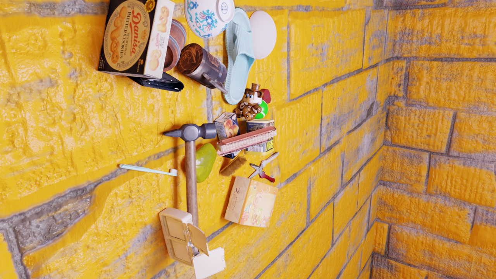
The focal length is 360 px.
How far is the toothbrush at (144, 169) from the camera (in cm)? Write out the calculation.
Edge pixels: (118, 164), (177, 173)
Physical span parallel to the image plane ≈ 14.0 cm
Span in the image = sqrt((177 - 118)^2 + (173 - 164)^2) = 60 px
Depth = focal length * physical span / span in the image = 360 * 14.0 / 60 = 84.0 cm
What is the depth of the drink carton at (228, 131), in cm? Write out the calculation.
Edge pixels: (223, 112), (234, 157)
Physical span parallel to the image plane ≈ 13.6 cm
Span in the image = sqrt((234 - 223)^2 + (157 - 112)^2) = 46 px
Depth = focal length * physical span / span in the image = 360 * 13.6 / 46 = 106.4 cm
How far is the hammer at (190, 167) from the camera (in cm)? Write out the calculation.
Edge pixels: (169, 131), (198, 226)
Physical span parallel to the image plane ≈ 25.3 cm
Span in the image = sqrt((198 - 169)^2 + (226 - 131)^2) = 99 px
Depth = focal length * physical span / span in the image = 360 * 25.3 / 99 = 92.0 cm
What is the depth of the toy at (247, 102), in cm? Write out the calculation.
Edge pixels: (257, 83), (239, 117)
Physical span parallel to the image plane ≈ 11.7 cm
Span in the image = sqrt((257 - 239)^2 + (117 - 83)^2) = 38 px
Depth = focal length * physical span / span in the image = 360 * 11.7 / 38 = 110.8 cm
